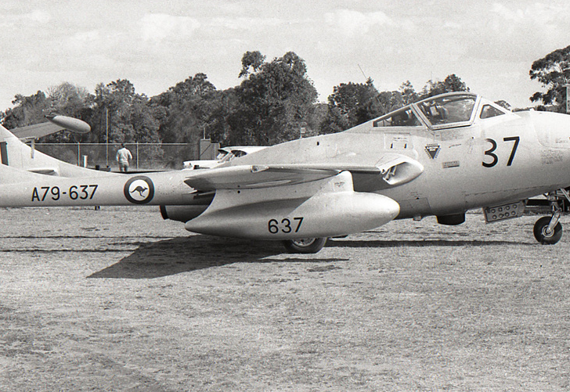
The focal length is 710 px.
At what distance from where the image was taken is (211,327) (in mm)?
6836

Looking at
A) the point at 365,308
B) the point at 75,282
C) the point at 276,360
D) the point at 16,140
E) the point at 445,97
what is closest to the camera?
the point at 276,360

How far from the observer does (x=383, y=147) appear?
11.9m

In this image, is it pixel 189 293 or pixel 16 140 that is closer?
pixel 189 293

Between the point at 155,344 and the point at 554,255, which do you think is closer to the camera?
the point at 155,344

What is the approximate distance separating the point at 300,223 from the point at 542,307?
163 inches

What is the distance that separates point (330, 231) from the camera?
417 inches

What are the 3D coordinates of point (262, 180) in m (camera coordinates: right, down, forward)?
(-0.34, -0.24, 10.78)

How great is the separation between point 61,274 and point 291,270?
324cm

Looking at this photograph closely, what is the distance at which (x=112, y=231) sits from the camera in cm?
1534

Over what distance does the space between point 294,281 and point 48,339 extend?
12.2 feet

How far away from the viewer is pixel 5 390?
4.89m

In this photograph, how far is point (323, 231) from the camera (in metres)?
10.6

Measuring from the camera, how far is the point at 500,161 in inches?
460

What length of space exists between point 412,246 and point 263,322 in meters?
5.95

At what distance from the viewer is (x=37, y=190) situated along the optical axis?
39.7ft

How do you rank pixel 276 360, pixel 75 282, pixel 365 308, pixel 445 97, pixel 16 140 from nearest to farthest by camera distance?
pixel 276 360 < pixel 365 308 < pixel 75 282 < pixel 445 97 < pixel 16 140

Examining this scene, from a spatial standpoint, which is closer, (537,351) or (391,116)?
(537,351)

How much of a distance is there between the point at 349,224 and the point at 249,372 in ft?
17.4

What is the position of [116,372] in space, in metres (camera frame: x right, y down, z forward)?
(-1.26, 1.31, 5.34)

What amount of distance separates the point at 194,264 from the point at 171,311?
3.33 meters

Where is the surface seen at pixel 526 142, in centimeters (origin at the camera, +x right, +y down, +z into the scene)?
(392, -87, 1166)

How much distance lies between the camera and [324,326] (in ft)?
22.3
